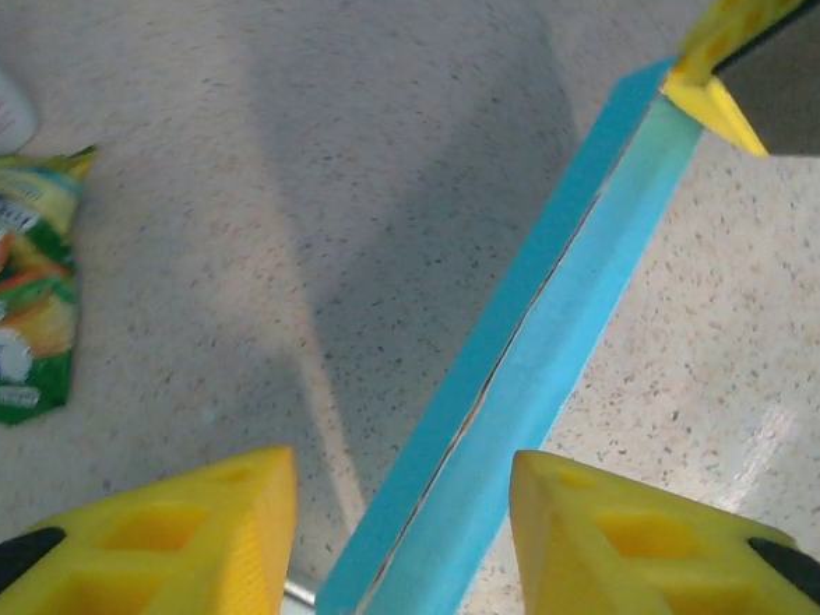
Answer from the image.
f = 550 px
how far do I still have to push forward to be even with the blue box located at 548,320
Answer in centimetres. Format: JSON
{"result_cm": 7.7}
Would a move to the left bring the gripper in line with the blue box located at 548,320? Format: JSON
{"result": false}
